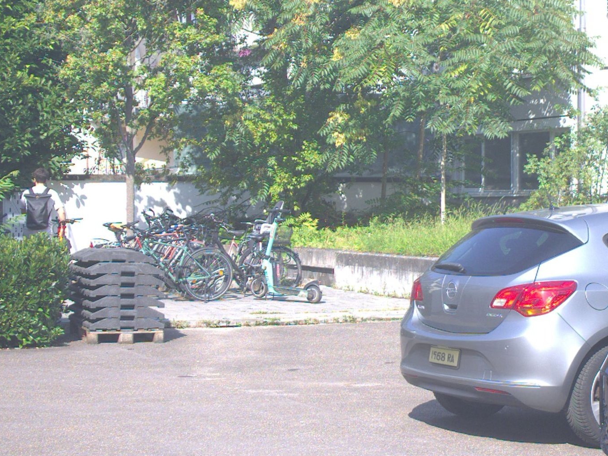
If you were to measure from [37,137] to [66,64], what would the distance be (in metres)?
1.66

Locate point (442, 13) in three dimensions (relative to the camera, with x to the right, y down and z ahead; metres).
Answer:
(2.14, -3.28, 23.48)

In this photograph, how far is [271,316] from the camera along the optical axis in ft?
60.1

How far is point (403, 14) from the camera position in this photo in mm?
23508

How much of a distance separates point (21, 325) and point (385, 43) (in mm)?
9015

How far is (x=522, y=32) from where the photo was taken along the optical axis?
22.7m

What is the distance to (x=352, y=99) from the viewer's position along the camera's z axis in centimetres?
2764

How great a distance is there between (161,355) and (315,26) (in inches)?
405

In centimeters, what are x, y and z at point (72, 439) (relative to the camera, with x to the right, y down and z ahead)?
(-144, 131, 956)

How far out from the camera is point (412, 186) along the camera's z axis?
26.2 metres

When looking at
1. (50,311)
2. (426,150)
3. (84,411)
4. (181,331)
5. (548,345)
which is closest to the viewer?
(548,345)

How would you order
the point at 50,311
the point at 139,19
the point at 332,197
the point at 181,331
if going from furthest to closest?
the point at 332,197, the point at 139,19, the point at 181,331, the point at 50,311

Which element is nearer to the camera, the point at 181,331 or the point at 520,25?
the point at 181,331

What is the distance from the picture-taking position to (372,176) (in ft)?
99.3

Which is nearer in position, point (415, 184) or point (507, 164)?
point (415, 184)

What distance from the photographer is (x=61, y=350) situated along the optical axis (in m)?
15.4

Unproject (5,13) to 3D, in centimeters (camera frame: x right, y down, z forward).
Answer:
(-545, -390, 2802)

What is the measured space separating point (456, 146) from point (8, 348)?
13.9 m

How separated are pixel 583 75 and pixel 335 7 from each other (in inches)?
171

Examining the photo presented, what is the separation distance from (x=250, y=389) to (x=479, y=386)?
353cm

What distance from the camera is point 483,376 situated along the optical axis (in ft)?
30.2

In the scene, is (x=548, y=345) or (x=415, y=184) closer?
(x=548, y=345)

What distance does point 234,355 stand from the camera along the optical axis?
49.7 feet
